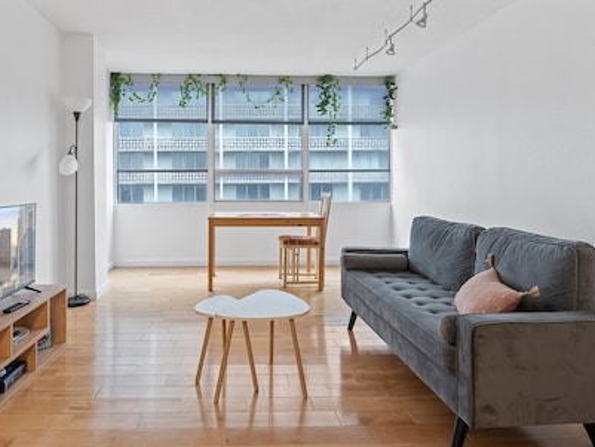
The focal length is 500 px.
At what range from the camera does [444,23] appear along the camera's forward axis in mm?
4427

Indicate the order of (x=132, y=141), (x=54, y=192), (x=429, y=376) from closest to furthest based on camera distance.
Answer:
1. (x=429, y=376)
2. (x=54, y=192)
3. (x=132, y=141)

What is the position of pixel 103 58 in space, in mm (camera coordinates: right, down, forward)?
(-2002, -1694, 4843)

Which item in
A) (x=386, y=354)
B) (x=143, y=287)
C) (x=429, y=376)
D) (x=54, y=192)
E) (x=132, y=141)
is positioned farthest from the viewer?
(x=132, y=141)

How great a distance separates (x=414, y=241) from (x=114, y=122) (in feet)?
14.1

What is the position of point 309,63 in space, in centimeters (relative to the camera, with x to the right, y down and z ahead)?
(13, -188, 578)

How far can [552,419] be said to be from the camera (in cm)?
216

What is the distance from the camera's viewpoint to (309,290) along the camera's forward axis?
5341mm

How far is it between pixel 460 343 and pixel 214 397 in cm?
127

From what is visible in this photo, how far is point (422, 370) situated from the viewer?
2.52 metres

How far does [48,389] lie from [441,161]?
169 inches

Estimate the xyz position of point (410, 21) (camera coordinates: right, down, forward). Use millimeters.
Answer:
(877, -1597, 3963)

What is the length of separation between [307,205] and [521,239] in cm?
426

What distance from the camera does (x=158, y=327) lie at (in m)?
3.83

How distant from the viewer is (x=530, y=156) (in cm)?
381

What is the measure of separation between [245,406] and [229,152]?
4615 millimetres

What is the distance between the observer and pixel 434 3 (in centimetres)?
394

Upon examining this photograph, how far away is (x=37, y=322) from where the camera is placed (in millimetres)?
3047

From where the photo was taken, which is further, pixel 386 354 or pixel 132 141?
pixel 132 141

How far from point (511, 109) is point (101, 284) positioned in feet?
13.0

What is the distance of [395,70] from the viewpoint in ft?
21.2

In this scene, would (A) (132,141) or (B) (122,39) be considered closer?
(B) (122,39)

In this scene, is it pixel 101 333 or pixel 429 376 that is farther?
pixel 101 333
